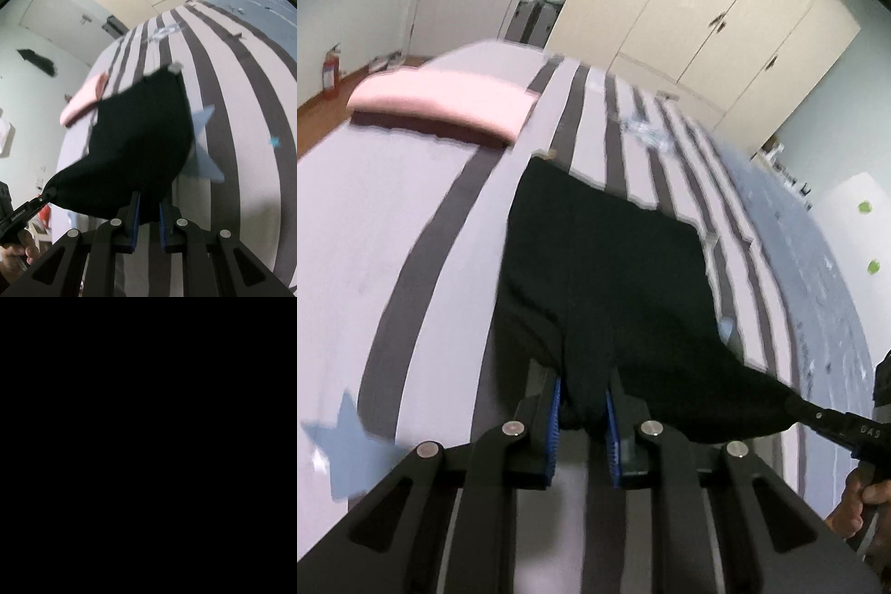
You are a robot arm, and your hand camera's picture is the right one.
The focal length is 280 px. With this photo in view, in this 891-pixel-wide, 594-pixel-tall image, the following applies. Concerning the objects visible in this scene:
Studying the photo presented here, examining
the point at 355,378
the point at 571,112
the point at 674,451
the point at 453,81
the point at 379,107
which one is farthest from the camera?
the point at 571,112

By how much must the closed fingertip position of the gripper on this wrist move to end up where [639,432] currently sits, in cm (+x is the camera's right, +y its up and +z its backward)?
(1.9, -0.6, 5.5)

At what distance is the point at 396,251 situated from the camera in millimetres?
228

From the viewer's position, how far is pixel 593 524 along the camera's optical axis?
18.4 cm

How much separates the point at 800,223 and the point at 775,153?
2.747ft

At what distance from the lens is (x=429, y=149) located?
308 millimetres

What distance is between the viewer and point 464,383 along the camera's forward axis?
0.205 metres

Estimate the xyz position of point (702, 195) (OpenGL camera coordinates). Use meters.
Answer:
(0.245, 0.227, -0.567)

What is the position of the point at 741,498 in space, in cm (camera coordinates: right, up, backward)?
(3.7, -4.9, -4.8)

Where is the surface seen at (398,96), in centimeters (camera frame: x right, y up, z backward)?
(-28.7, 29.9, -25.7)

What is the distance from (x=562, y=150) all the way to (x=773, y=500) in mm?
494

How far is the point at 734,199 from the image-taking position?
0.654 meters

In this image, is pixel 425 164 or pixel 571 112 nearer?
pixel 425 164

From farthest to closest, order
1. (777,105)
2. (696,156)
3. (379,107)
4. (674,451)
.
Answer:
(777,105) > (696,156) > (379,107) > (674,451)

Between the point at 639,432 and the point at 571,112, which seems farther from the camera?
the point at 571,112

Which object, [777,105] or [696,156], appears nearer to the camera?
[696,156]

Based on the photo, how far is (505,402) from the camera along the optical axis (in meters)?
0.212

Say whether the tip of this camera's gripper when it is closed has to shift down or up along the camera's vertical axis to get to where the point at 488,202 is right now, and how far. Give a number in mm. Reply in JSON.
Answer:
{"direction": "up", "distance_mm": 148}

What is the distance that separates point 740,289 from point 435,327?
46.5 centimetres

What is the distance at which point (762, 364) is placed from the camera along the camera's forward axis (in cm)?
38.4

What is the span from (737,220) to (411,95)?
71.1 cm

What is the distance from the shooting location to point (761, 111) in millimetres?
1292

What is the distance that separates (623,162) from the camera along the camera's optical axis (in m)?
0.486

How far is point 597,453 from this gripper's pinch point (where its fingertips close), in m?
0.137

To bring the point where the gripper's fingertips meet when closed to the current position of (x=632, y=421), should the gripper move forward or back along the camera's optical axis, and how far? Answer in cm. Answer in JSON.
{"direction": "back", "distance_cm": 4.8}

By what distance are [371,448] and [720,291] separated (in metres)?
0.487

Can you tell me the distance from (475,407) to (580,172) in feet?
1.196
